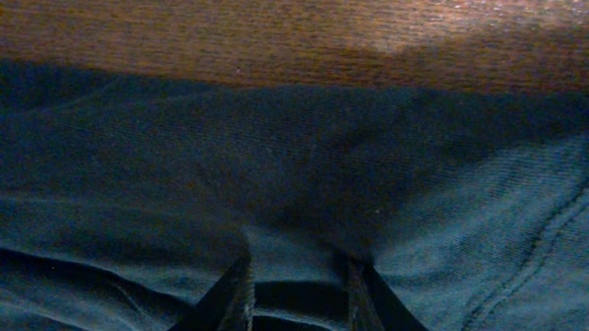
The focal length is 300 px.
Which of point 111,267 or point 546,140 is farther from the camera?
point 111,267

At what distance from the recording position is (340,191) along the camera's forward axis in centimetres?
8.2

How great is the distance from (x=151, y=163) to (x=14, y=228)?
0.068 m

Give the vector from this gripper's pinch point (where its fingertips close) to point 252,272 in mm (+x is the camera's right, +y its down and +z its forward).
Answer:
(-12, 0, 2)

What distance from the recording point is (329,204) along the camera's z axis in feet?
0.277

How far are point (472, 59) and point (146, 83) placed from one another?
8.7 cm

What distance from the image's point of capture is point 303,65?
0.258ft

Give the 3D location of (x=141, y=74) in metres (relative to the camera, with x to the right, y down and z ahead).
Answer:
(-0.044, -0.026, 0.087)

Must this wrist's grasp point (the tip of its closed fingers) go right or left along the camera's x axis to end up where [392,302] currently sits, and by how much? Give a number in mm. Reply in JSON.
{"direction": "right", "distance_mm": 22}

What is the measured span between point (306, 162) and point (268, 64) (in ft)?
0.093

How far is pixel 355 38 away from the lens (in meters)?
0.074

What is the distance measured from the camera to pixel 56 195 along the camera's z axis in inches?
3.87

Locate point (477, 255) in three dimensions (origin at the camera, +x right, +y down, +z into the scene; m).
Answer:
(0.052, 0.025, 0.083)

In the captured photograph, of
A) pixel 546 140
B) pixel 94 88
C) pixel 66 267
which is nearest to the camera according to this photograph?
pixel 546 140

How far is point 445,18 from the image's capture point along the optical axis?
0.070m

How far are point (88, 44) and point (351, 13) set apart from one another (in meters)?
0.076

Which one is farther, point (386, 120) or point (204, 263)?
point (204, 263)

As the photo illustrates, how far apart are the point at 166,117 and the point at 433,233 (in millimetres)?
80

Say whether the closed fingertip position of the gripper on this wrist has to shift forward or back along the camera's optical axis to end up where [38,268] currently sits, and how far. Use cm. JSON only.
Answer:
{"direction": "forward", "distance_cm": 1.9}

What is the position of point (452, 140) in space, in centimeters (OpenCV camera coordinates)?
(3.9, -0.6, 7.3)

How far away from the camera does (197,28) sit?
8.0 cm

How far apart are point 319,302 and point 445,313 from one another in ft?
0.131

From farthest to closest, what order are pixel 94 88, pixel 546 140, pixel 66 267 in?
pixel 66 267
pixel 94 88
pixel 546 140

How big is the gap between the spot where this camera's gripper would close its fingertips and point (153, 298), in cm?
5.5

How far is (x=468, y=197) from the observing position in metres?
0.075

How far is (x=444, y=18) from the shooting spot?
0.070m

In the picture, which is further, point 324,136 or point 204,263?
point 204,263
